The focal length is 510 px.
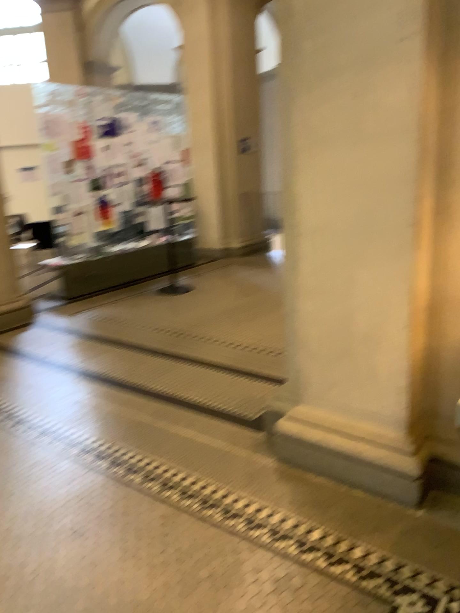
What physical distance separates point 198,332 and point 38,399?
165 centimetres

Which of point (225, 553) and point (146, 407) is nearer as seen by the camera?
point (225, 553)

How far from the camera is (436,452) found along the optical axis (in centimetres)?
231

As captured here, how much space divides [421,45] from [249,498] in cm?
199

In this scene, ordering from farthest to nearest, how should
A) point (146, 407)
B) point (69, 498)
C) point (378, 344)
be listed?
point (146, 407), point (69, 498), point (378, 344)

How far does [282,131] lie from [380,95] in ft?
1.51

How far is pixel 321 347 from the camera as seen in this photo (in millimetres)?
2385

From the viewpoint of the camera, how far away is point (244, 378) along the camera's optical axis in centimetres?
364

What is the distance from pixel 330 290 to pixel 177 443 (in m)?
1.25

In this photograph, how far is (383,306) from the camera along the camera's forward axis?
216 centimetres

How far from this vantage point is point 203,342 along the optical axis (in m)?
4.46

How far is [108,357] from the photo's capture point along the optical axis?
4.24m

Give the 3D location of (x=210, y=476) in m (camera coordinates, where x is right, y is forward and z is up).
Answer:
(-0.10, 2.53, -0.85)

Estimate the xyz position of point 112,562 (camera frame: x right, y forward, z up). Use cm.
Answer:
(-46, 201, -101)

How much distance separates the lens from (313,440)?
7.98 ft

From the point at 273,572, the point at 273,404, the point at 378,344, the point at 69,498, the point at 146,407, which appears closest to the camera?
the point at 273,572

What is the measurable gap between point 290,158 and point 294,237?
35 centimetres

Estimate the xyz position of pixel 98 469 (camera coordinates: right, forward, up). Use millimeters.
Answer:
(-684, 2643, -849)

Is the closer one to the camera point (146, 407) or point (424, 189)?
point (424, 189)

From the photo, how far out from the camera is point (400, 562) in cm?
193

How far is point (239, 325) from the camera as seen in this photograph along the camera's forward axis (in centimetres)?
486

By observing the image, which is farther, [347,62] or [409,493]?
[409,493]

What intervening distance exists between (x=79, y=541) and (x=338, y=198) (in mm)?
1798
